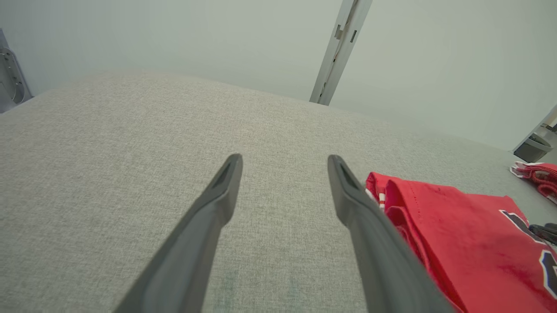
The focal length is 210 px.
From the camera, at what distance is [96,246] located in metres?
0.148

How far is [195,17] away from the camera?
22.87 inches

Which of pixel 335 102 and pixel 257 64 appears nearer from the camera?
pixel 257 64

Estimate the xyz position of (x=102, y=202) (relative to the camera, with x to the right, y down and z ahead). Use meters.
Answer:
(-0.149, 0.045, 0.173)

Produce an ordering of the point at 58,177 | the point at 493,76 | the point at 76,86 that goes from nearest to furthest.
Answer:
the point at 58,177 → the point at 76,86 → the point at 493,76

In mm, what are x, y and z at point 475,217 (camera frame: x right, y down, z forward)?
(182, 63, 188)

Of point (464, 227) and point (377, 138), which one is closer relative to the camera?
point (464, 227)

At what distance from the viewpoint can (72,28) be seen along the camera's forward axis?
571 millimetres

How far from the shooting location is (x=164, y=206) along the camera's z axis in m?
0.183

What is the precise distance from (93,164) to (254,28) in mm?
558

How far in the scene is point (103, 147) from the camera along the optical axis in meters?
0.217

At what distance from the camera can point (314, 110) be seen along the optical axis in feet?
1.343

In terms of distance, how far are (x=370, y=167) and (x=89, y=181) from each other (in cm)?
31.4

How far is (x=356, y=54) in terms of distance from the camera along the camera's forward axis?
0.667 meters

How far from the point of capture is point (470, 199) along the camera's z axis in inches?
7.89

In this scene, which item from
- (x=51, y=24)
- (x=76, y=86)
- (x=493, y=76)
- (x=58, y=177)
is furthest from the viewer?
(x=493, y=76)

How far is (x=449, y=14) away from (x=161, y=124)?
2.738 ft

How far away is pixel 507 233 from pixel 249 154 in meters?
0.265

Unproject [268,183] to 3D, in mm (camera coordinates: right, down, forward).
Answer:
(-11, 37, 227)

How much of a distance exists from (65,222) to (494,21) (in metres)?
1.070

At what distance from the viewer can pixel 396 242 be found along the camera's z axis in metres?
0.063

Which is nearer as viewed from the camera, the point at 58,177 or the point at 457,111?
the point at 58,177

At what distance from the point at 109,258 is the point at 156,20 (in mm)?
657
